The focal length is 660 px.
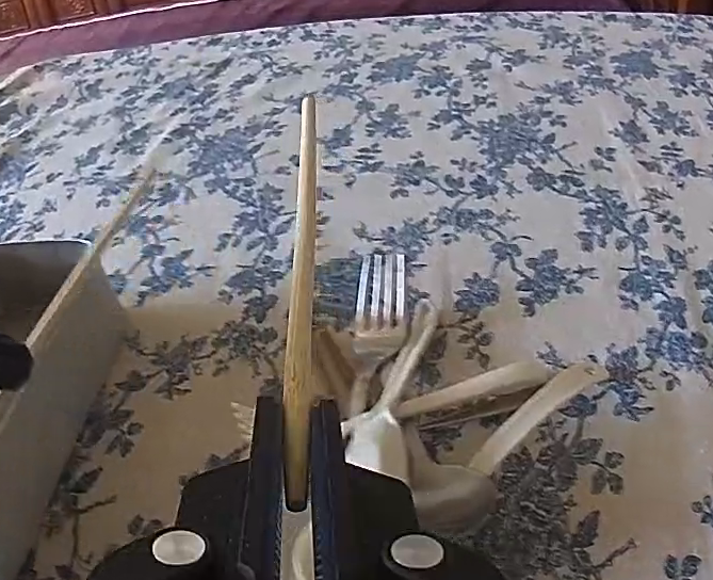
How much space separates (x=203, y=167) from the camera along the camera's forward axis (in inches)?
19.89

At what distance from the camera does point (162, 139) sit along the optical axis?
0.554m

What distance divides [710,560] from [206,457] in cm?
22.9

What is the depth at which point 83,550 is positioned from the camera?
0.263 meters

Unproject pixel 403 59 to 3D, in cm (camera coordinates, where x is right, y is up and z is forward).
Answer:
(4.8, 22.3, 61.0)

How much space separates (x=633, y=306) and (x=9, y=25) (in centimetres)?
171.1

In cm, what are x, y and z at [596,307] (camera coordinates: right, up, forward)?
(12.9, -1.0, 33.6)

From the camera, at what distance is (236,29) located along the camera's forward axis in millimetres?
1104

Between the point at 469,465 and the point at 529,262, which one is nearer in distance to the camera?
the point at 469,465

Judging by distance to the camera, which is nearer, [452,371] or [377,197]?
[452,371]

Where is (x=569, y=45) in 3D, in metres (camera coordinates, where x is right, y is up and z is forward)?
(0.214, 0.237, 0.592)

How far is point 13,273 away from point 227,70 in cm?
36.4

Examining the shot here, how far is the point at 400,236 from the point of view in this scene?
1.326 ft

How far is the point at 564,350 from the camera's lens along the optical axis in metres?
0.318

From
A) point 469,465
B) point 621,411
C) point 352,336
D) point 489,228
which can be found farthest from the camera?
point 489,228

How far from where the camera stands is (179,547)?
7.8 cm

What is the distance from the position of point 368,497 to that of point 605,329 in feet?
0.855

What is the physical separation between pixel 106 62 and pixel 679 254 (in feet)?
2.285

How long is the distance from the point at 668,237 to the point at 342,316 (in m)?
0.203

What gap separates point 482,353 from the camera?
1.066 feet

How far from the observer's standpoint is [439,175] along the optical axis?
0.446 meters

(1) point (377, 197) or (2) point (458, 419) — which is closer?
(2) point (458, 419)

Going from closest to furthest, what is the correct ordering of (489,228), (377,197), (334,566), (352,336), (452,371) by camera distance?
(334,566) < (452,371) < (352,336) < (489,228) < (377,197)
